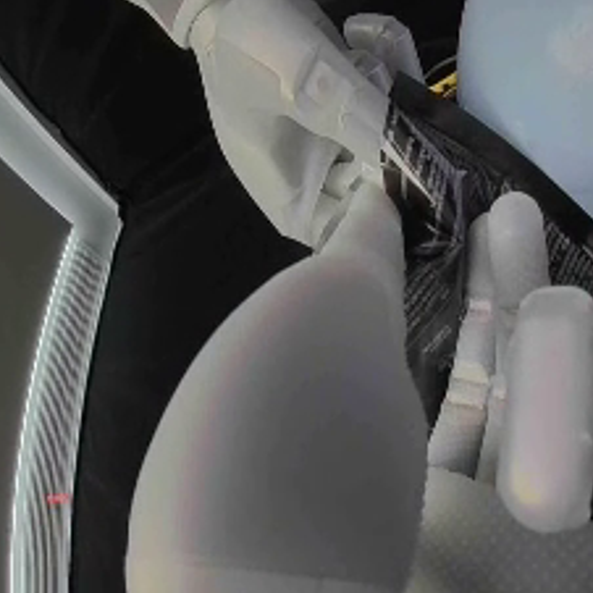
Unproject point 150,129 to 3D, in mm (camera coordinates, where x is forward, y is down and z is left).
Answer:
(1255, -482, 558)

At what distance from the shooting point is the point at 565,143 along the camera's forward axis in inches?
4.07

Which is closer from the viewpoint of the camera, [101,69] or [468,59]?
[468,59]

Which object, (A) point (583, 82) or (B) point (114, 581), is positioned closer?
(A) point (583, 82)

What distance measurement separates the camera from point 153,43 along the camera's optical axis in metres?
1.02

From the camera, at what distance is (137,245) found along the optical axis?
131.7 centimetres

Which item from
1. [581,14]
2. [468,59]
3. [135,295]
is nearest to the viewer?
[581,14]

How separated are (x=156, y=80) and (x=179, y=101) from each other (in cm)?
10.2

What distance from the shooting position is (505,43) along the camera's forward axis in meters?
0.12

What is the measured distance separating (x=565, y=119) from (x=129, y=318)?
4.131ft

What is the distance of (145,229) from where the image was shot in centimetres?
132.3

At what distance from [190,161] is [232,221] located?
1.240 ft

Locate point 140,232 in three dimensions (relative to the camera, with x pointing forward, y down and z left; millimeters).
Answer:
(1344, -195, 610)

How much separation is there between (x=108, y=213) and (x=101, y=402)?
62.9 cm

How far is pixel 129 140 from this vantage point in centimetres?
128.5

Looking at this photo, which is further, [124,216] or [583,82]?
[124,216]

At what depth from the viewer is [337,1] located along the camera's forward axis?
94.6 cm

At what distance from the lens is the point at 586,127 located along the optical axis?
0.310 feet

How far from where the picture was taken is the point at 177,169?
1304 millimetres

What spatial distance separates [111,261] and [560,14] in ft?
5.05

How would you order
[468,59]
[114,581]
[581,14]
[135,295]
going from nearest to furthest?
[581,14]
[468,59]
[114,581]
[135,295]

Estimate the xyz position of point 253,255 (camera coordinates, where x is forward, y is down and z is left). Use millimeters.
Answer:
(927, -83, 112)

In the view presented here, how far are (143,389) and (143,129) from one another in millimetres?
751
